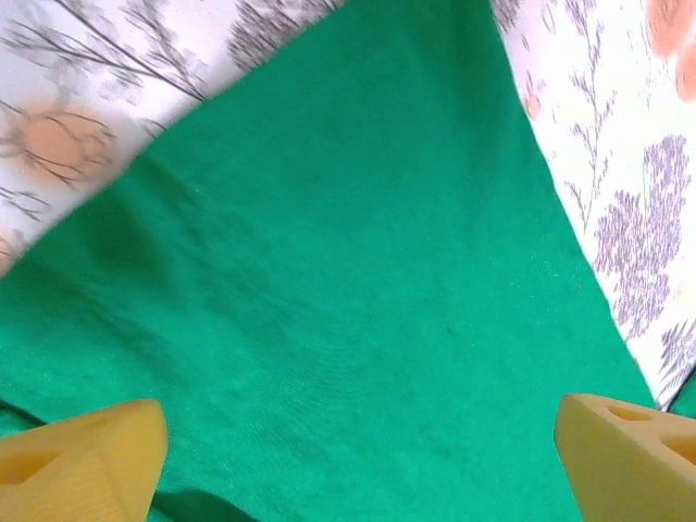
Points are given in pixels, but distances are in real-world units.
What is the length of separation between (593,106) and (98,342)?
0.21 meters

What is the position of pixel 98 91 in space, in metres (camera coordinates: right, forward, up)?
(-0.062, 0.102, 0.041)

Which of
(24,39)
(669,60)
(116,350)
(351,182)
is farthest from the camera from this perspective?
(669,60)

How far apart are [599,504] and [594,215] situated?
0.548 ft

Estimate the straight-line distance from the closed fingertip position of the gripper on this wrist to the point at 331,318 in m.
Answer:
0.06

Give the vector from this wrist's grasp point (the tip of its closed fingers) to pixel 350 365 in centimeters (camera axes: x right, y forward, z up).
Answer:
(-0.2, 7.1, -0.6)

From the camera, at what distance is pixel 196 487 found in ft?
0.48

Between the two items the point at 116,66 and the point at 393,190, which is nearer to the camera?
the point at 116,66

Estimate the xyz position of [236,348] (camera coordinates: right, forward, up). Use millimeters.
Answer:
(-38, 139, -29)

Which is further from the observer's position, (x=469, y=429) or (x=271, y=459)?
(x=469, y=429)

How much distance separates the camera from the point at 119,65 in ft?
0.34

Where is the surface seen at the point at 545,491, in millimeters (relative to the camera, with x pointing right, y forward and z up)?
(127, 274, -150)

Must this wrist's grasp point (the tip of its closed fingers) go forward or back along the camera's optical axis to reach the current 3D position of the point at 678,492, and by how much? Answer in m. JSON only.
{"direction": "back", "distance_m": 0.033}

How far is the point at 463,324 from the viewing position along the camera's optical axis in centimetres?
18.8

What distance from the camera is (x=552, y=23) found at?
162 mm

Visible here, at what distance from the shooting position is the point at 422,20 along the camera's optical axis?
0.443ft

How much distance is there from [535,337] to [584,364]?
58 millimetres

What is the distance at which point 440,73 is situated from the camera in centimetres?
14.4

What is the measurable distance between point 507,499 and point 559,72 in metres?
0.24

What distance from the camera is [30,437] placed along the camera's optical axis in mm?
74

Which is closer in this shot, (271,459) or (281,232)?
(281,232)

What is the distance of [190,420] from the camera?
13.8 cm

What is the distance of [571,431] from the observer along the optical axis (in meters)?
0.09

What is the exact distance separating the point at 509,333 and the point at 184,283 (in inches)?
5.99

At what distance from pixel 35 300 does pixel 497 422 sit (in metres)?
0.21

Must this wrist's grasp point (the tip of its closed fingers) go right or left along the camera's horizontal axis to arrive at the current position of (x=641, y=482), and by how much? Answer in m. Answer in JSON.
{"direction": "right", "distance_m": 0.045}

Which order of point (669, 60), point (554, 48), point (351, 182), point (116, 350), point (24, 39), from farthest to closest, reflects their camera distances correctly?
point (669, 60) → point (554, 48) → point (351, 182) → point (116, 350) → point (24, 39)
